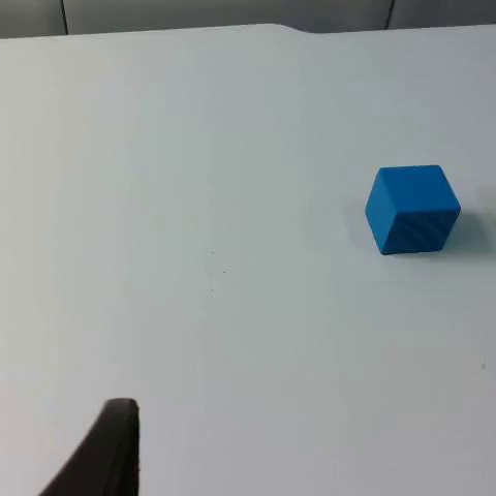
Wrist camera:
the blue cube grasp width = 0.078 metres
